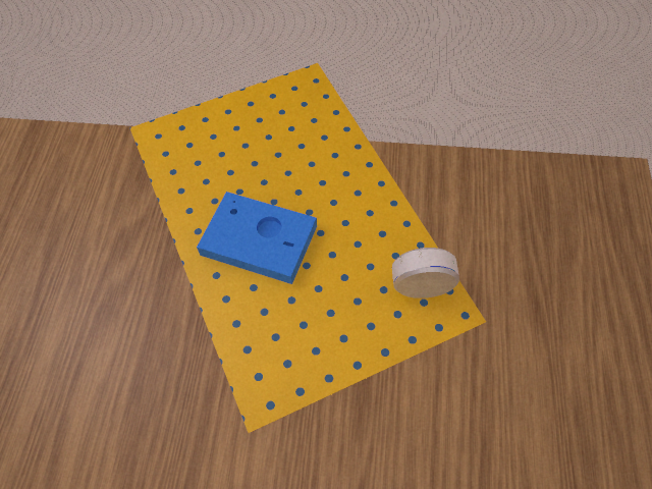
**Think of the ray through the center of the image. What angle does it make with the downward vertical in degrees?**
30 deg

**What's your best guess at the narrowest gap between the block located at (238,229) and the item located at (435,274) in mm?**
127 millimetres

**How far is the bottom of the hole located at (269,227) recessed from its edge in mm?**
11 millimetres

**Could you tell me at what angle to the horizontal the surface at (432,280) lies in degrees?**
90 deg

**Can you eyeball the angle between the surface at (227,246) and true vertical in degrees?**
90 deg

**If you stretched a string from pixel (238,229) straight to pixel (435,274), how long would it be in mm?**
285 millimetres

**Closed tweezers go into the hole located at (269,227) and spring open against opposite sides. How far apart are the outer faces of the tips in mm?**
36 millimetres

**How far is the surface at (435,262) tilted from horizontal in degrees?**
10 deg

